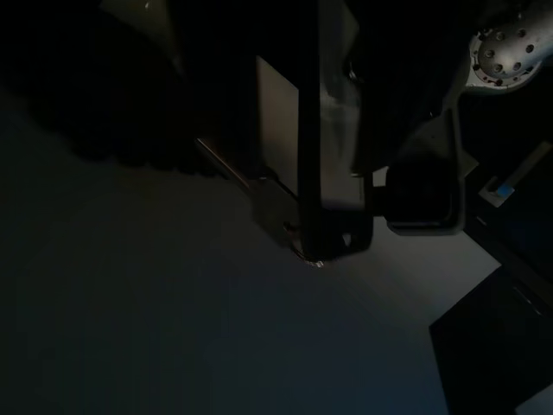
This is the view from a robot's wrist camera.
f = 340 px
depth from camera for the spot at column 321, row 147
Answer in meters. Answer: 0.095 meters.
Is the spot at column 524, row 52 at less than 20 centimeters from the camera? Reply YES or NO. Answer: NO.
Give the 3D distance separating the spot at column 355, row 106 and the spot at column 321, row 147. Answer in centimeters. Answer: 1.4 centimeters.
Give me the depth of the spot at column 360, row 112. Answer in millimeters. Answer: 92 millimeters.
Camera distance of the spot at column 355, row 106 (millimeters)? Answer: 91 millimeters.
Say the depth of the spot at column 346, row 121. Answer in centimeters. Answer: 9.3 centimeters.
